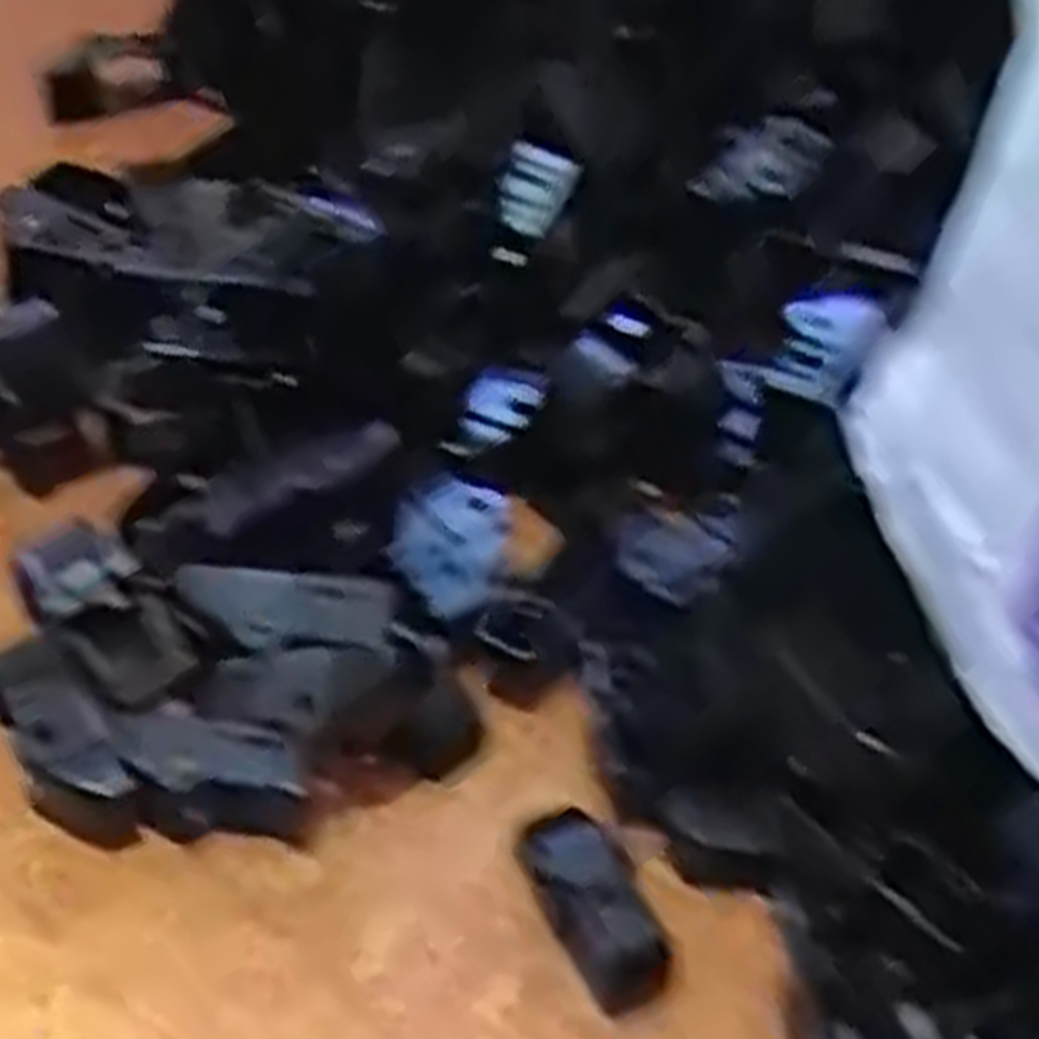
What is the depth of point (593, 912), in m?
0.336
